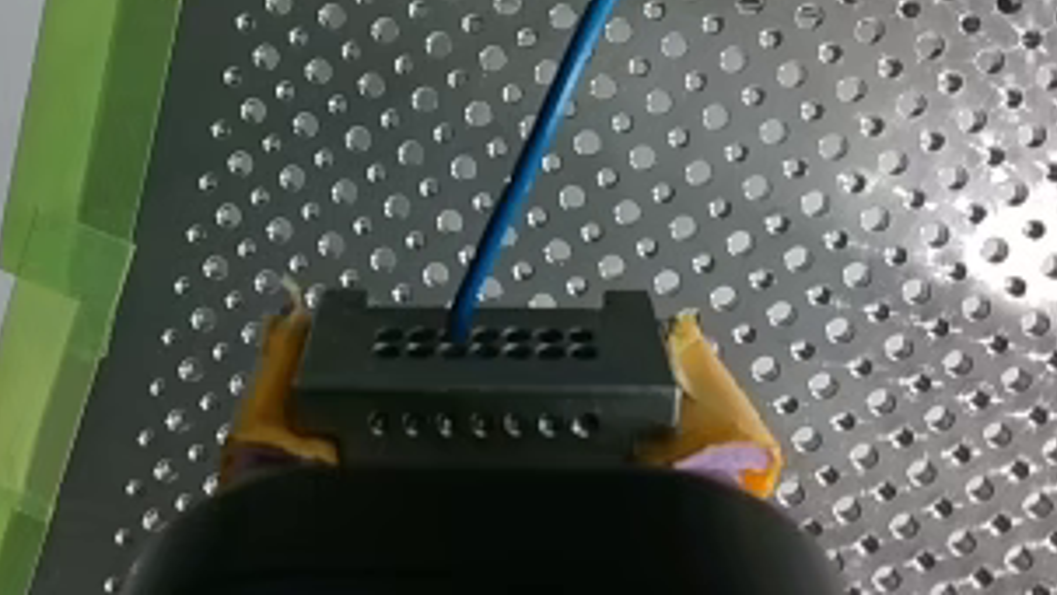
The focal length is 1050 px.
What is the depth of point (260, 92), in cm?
38.1
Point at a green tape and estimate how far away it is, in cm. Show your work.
Location: (99, 19)
Edge pixels: (16, 161), (143, 188)
Size in pixels = sqrt((143 - 16)**2 + (188 - 161)**2) = 130 px
Actual size ~ 5.0 cm
Depth = focal length * actual size / size in pixels = 1050 * 5.0 / 130 = 40.4 cm
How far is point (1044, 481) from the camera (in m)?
0.362
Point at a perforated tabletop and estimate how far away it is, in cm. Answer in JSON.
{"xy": [950, 281], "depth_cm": 35.9}
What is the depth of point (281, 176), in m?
0.383
